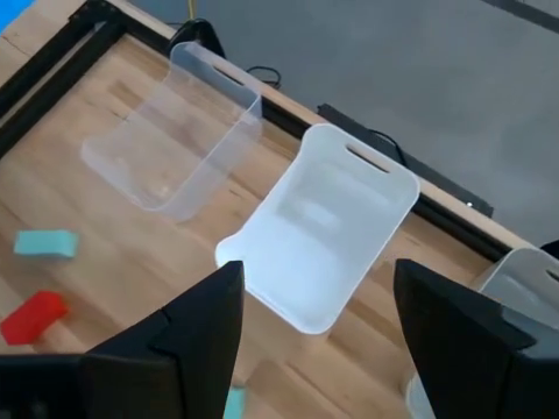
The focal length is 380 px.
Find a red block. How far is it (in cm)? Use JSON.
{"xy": [43, 309], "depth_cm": 43.6}
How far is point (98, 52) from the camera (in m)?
0.57
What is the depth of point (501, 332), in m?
0.06
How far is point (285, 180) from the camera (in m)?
0.45
